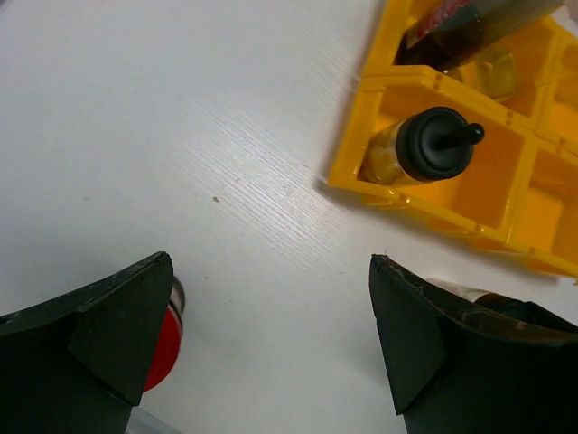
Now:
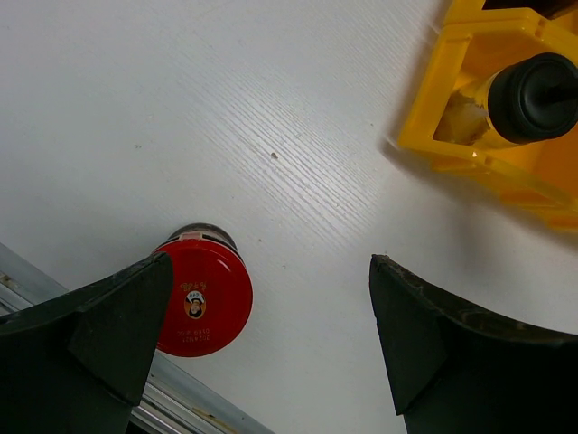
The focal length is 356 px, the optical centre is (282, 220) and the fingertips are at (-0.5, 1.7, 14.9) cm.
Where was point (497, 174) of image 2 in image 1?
[413, 209]
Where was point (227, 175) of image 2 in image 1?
[172, 220]
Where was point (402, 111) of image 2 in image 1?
[332, 153]
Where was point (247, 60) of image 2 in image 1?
[187, 114]
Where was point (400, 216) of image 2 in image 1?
[337, 248]
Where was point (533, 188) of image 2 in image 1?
[447, 218]
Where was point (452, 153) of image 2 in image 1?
[371, 191]
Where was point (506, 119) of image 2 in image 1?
[410, 162]
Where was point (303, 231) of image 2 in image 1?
[247, 267]
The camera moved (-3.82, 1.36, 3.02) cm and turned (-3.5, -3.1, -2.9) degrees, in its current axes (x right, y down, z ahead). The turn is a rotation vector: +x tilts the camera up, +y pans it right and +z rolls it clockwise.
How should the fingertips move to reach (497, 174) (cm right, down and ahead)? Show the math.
Match in image 1: (413, 209)
Lens distortion: small
Corrected for the turn = (413, 209) rotated by (3.5, 3.1, 2.9) degrees = (437, 194)
Shift in x = 437 - 497 = -60 px
Pixels from centre = 437 - 282 = 155 px
Depth = (focal length · move right - pixels from centre · move ahead) / shift = (356 · (-3.82) - 155 · 3.02) / (-60) = (-1359.92 - 468.1) / (-60) = -1828.02 / (-60) = 30.5 cm
Right of the camera ≈ 18.7 cm
Down from the camera ≈ -3.9 cm
Offset = (right, down, depth) - fingertips = (18.7, -3.9, 30.5) - (-0.5, 1.7, 14.9) = (19.2, -5.6, 15.6) cm
Between the fingers? no
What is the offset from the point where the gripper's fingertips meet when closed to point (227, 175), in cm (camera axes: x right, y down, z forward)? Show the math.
Match in image 1: (172, 220)
Lens distortion: small
Corrected for the turn = (172, 220) rotated by (3.5, 3.1, 2.9) degrees = (193, 193)
Shift in x = 193 - 227 = -34 px
Pixels from centre = 193 - 282 = -89 px
Depth = (focal length · move right - pixels from centre · move ahead) / shift = (356 · (-3.82) - (-89) · 3.02) / (-34) = (-1359.92 - (-268.78)) / (-34) = -1091.14 / (-34) = 32.1 cm
Right of the camera = (x - centre x) · depth / focal length = (227 - 282) · 32.1 / 356 = -5.0 cm
Down from the camera = (y - centre y) · depth / focal length = (175 - 220) · 32.1 / 356 = -4.1 cm
Offset = (right, down, depth) - fingertips = (-5.0, -4.1, 32.1) - (-0.5, 1.7, 14.9) = (-4.5, -5.8, 17.2) cm
Between the fingers? no
